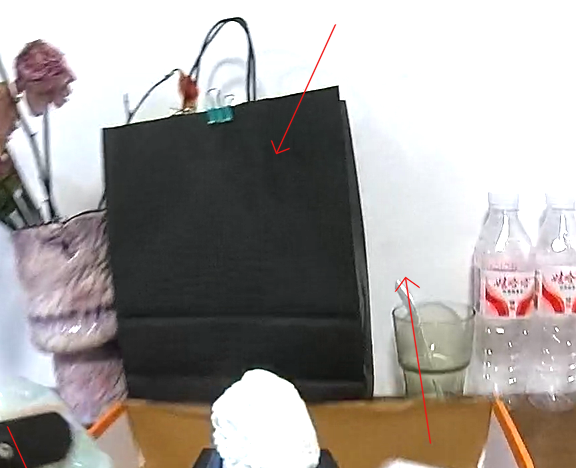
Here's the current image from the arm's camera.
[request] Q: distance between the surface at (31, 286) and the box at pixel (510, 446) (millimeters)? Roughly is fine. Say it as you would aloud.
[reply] four hundred ninety-six millimetres
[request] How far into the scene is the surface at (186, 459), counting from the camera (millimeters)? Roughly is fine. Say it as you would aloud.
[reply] four hundred four millimetres
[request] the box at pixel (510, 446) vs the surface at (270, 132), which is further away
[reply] the surface at (270, 132)
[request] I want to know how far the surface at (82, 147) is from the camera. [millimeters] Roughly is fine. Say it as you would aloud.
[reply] six hundred one millimetres
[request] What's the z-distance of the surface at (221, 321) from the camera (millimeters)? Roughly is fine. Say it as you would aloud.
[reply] four hundred sixty-two millimetres
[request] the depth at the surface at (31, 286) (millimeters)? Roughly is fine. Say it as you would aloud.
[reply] five hundred millimetres
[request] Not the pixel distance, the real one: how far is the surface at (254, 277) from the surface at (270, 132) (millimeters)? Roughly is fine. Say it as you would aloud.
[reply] one hundred thirty-two millimetres
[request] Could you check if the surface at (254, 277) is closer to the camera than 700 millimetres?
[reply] yes
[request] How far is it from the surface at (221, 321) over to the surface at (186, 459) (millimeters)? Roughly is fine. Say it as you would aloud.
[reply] one hundred thirty-three millimetres
